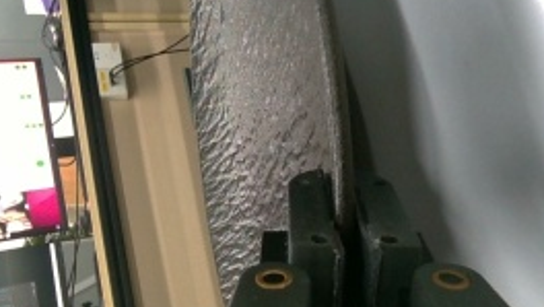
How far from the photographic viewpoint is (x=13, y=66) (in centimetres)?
124.6

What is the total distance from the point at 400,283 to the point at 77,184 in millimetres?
1406

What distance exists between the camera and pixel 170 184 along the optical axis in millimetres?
1276

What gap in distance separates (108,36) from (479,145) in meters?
1.408

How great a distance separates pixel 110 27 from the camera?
137.1cm

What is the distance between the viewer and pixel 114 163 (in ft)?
2.933

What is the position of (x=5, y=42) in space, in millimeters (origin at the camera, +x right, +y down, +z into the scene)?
(-1418, -590, 2461)

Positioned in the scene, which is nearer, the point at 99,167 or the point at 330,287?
the point at 330,287

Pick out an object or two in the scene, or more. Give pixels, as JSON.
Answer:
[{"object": "dark plate", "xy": [266, 122]}]

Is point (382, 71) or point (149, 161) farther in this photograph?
point (149, 161)

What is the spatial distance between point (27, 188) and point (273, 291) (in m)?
1.381

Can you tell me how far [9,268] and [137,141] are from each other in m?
0.482

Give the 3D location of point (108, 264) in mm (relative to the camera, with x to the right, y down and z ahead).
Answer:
(-290, 198, 791)

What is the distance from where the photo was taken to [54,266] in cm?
124.7

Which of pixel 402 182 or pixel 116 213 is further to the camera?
pixel 116 213

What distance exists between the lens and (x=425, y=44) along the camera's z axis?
0.371 ft

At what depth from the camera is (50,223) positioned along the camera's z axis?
1.278 meters

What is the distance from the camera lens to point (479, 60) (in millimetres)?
98
